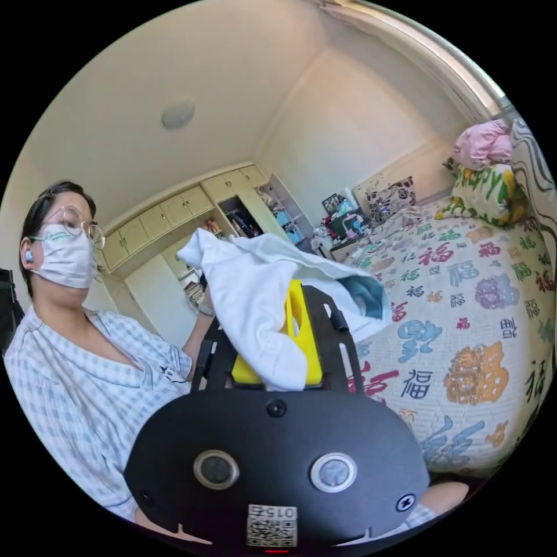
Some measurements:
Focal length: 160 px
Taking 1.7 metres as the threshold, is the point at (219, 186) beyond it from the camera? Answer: yes
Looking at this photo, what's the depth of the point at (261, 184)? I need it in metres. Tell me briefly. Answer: I'd estimate 2.68 metres.
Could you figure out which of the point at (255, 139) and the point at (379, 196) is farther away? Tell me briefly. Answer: The point at (255, 139) is more distant.
